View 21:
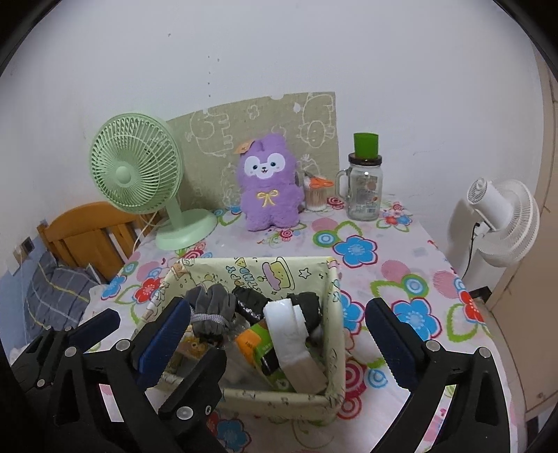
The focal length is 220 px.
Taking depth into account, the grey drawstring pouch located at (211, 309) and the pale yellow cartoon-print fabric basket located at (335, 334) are 4.7 inches apart.
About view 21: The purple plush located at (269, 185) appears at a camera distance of 17.1 inches.
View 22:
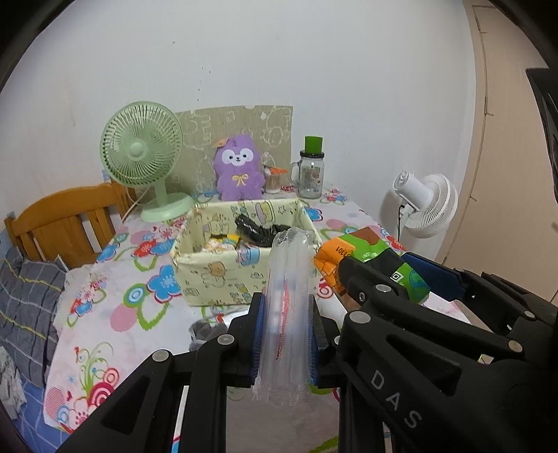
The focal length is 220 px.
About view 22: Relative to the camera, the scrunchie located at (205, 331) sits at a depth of 8.8 inches.
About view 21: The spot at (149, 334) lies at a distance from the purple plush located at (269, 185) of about 15.5 inches.
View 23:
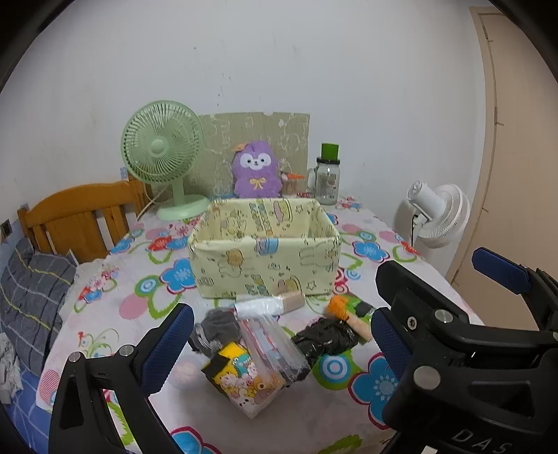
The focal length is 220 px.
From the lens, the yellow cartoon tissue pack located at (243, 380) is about 6.7 inches away.
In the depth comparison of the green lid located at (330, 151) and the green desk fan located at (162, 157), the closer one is the green desk fan.
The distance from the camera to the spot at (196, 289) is 12.3 inches.
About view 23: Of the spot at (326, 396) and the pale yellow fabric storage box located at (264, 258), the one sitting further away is the pale yellow fabric storage box located at (264, 258).
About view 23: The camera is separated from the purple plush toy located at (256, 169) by 22.9 inches.
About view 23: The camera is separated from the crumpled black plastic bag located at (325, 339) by 8.1 inches.
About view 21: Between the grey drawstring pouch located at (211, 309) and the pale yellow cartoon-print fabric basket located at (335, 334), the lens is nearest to the pale yellow cartoon-print fabric basket.
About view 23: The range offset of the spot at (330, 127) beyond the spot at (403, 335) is 23.1 inches.
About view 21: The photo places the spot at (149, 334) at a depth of 2.9 inches.
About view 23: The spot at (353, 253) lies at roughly 16.1 inches from the camera.
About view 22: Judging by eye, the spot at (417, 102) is 25.1 inches from the camera.
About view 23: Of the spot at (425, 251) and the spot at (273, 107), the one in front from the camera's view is the spot at (273, 107).
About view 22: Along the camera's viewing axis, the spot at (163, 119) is 14.1 inches out.
